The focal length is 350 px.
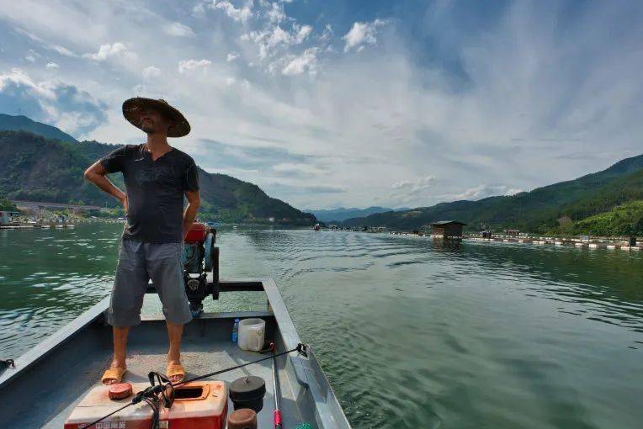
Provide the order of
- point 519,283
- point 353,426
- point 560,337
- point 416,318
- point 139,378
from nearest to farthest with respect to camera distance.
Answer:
point 139,378 → point 353,426 → point 560,337 → point 416,318 → point 519,283

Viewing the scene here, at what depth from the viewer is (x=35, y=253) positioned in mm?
24885

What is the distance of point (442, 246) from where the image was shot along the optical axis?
51593 mm

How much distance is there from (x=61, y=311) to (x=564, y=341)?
13083mm

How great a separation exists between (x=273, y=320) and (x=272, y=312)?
25 centimetres

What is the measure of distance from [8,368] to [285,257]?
78.6 feet

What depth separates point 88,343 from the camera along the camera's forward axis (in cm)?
426

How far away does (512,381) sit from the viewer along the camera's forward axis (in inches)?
224

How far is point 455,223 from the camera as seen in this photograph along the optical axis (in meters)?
57.5

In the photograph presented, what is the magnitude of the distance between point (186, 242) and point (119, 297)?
1.80 meters

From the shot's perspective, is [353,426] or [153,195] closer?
[153,195]

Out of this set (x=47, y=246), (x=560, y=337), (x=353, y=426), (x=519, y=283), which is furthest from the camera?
(x=47, y=246)

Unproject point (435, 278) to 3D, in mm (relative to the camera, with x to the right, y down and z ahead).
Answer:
(5938, 3338, 18019)

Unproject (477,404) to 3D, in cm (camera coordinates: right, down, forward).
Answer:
(226, 274, 493)

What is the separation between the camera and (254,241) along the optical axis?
149ft

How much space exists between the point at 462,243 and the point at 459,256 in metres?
30.1

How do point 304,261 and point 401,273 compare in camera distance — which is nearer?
point 401,273

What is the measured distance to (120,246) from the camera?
279 cm

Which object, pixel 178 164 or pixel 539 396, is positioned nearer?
pixel 178 164

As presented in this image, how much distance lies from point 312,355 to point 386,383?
8.74 ft

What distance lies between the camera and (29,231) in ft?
174

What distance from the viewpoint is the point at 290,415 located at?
3.13 metres

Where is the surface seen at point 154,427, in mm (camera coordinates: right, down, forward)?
(-785, 1014, 1672)
